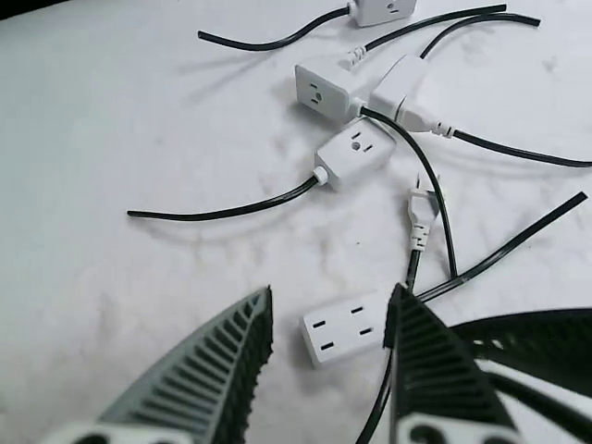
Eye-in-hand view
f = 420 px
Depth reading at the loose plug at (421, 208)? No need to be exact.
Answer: Approximately 245 millimetres.
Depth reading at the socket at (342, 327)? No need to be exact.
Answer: Approximately 212 millimetres.
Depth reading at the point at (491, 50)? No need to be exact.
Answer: Approximately 284 millimetres.
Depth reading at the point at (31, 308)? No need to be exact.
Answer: Approximately 232 millimetres.
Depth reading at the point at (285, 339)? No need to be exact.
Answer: Approximately 222 millimetres.
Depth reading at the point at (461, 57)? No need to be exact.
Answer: Approximately 282 millimetres.
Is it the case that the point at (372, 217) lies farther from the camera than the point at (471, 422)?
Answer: yes
